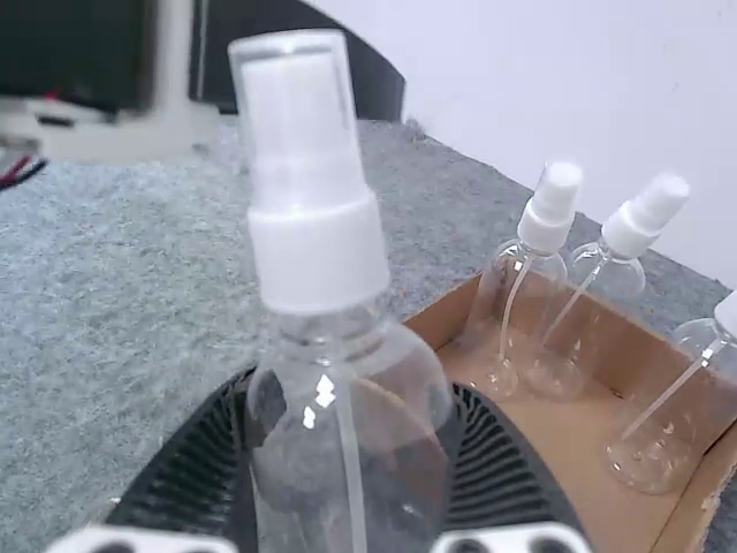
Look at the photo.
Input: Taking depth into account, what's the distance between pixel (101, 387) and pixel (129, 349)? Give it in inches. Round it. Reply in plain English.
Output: About 1 inch, straight-line.
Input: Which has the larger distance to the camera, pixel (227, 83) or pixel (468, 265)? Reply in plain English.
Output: I'd go with pixel (468, 265).
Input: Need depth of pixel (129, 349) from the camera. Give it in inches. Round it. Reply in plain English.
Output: That's 12 inches.
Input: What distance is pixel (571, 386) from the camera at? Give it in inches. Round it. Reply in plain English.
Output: I'd estimate 13 inches.
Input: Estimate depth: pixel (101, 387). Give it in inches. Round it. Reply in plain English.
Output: Around 12 inches.
